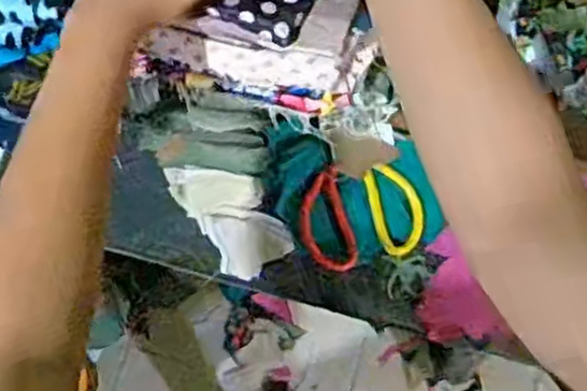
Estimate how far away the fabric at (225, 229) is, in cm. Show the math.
Edge pixels: (172, 167), (247, 281)
True size ≈ 14.3 cm
Size in the image = √((247 - 172)² + (281 - 167)²) = 136 px
Focal length ≈ 730 px
Distance from the camera = focal length × true size / size in the image = 730 × 14.3 / 136 = 76.8 cm
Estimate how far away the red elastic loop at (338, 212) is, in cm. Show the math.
Edge pixels: (318, 172), (344, 273)
True size ≈ 10.7 cm
Size in the image = √((344 - 318)² + (273 - 172)²) = 104 px
Distance from the camera = focal length × true size / size in the image = 730 × 10.7 / 104 = 75.1 cm
